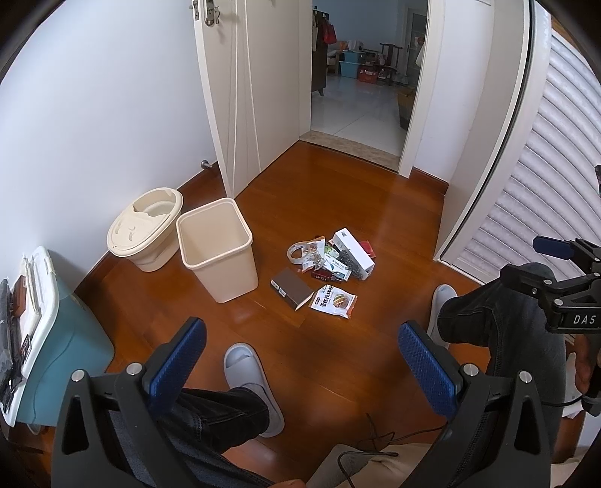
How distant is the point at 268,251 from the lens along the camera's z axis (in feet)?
3.011

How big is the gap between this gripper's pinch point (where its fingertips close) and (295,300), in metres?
0.639

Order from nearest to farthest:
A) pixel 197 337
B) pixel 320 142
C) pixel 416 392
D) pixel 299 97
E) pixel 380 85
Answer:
pixel 197 337 → pixel 416 392 → pixel 299 97 → pixel 320 142 → pixel 380 85

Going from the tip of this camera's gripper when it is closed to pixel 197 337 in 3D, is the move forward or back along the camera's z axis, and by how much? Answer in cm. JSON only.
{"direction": "back", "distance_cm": 3.1}

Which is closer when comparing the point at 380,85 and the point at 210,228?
the point at 210,228

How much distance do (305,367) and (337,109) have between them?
234.3cm

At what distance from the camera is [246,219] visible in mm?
1033

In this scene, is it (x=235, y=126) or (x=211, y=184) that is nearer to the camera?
(x=235, y=126)

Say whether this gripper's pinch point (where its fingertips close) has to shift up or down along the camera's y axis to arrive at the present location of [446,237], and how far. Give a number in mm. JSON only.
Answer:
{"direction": "up", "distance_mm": 100}

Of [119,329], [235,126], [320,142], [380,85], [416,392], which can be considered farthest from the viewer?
[380,85]

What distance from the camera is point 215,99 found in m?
0.712

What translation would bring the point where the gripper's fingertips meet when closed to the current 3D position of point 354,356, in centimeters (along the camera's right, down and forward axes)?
(17.7, 28.9, 53.5)

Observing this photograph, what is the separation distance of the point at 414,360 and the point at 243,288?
0.722m

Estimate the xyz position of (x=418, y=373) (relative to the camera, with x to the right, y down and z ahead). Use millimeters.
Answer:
(56, 56, 87)

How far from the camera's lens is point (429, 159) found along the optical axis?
1103mm

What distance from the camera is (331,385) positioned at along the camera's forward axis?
611mm

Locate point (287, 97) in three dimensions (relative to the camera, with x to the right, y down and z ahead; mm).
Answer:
(-66, -940, 1162)

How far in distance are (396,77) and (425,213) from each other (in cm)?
422.4

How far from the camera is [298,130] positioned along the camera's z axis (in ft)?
4.859

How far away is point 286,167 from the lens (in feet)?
4.262

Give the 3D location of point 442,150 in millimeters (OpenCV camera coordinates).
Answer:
(799, -573, 1014)

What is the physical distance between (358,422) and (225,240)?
0.773m

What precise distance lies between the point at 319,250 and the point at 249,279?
286 mm

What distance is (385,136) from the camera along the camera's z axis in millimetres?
1662

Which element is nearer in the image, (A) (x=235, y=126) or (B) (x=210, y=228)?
(B) (x=210, y=228)

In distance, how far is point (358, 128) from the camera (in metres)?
1.735

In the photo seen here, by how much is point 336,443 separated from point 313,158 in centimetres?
144.3
